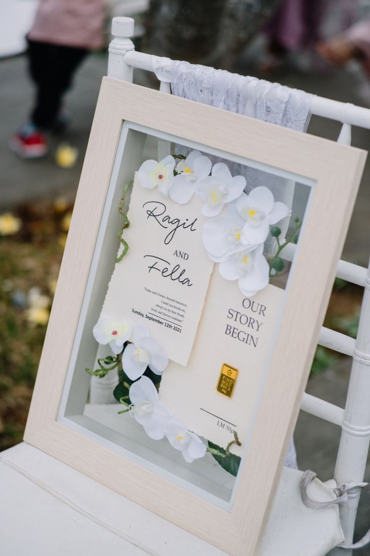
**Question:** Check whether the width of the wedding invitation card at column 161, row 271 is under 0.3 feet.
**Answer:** no

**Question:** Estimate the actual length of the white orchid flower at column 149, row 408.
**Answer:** 0.3 feet

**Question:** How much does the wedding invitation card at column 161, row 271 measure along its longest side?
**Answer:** 0.8 feet

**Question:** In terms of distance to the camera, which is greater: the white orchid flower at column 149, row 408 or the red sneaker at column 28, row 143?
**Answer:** the red sneaker

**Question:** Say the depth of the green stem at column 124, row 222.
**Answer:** 4.2 feet

